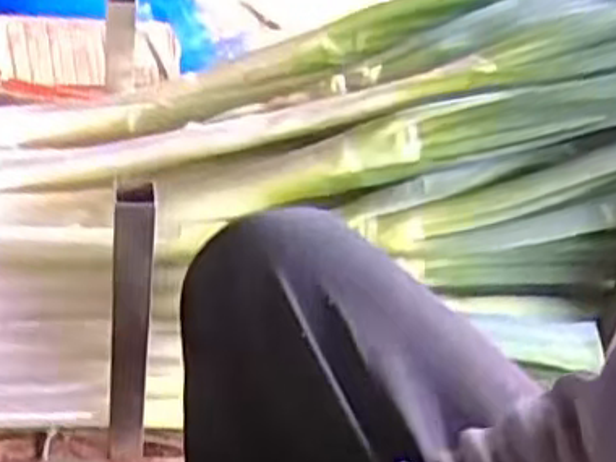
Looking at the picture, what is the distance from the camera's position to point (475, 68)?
67.7 cm

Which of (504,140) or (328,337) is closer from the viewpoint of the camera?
(328,337)

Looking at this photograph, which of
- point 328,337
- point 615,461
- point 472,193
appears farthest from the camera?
point 472,193

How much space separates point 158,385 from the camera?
719mm

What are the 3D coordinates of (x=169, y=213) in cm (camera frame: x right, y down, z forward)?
(-9.5, -1.2, 65.8)

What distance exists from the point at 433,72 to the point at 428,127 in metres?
0.066

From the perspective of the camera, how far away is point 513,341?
658 millimetres

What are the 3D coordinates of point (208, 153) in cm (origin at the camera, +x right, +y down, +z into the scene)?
(-7.2, -5.5, 69.0)

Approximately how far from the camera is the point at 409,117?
0.653 meters

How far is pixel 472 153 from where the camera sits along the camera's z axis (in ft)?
2.114

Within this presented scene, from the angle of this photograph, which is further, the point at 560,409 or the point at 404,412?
the point at 404,412

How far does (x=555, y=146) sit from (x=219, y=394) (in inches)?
11.12

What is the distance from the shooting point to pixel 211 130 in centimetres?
68.5

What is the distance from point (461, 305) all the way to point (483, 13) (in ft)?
0.764

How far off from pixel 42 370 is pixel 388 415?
318 mm

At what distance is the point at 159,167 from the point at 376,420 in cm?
29.2

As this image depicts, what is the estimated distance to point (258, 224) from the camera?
0.531 m

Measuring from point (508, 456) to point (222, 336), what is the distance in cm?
19.8

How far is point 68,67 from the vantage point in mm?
1555

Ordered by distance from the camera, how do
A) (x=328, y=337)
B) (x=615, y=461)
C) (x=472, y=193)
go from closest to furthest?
(x=615, y=461), (x=328, y=337), (x=472, y=193)

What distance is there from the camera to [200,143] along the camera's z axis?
68.6 cm

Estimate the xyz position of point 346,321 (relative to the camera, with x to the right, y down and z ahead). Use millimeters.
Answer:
(20, 47, 493)

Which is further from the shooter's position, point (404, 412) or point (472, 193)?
point (472, 193)
